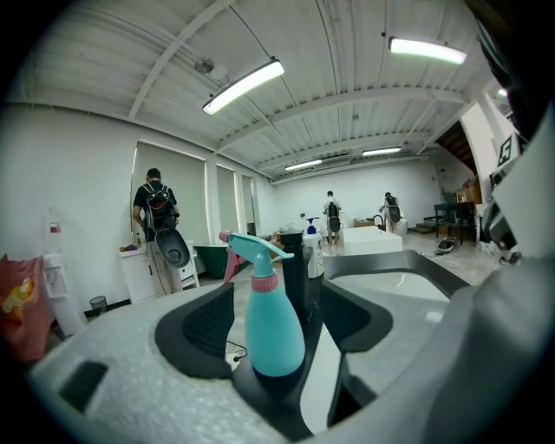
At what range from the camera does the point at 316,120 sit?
7.631ft

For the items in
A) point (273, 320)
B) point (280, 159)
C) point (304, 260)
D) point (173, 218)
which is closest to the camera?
point (273, 320)

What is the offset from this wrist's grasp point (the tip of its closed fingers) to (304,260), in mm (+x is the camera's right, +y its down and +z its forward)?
(44, 26, 139)

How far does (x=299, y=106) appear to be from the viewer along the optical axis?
1.886m

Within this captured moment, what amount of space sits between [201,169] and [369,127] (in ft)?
13.900

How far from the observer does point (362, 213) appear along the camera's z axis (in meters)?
4.213

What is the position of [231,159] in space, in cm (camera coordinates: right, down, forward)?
(-137.3, -175.7, 349.9)

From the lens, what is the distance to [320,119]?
230.3 centimetres

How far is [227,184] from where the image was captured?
3431 millimetres

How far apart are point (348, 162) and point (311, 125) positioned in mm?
2205

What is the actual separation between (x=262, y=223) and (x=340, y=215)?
2792 millimetres

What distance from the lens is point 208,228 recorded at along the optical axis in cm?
277.6

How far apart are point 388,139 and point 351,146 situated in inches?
43.66

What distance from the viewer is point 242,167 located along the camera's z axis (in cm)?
392.9

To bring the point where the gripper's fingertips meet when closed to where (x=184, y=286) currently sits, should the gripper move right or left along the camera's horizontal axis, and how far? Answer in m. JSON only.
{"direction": "left", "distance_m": 1.362}

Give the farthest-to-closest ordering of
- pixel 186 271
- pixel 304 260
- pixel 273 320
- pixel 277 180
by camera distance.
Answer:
pixel 277 180
pixel 186 271
pixel 304 260
pixel 273 320

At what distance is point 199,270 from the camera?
7.281 feet

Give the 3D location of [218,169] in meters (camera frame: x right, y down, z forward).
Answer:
(-1.578, -1.331, 3.136)

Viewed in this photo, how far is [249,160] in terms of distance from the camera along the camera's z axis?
3845mm

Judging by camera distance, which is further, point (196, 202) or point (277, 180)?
point (277, 180)

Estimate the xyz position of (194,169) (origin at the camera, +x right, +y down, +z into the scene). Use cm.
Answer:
(-186.1, -113.0, 252.3)

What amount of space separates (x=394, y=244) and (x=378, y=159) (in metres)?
4.018

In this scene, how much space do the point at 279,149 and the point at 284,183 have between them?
5.570 feet

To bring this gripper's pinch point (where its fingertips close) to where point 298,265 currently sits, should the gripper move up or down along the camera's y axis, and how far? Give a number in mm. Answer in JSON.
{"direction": "down", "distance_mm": 34}

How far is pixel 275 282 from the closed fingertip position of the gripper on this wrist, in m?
0.050

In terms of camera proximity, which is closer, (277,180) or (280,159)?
(280,159)

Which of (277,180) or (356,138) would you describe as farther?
(277,180)
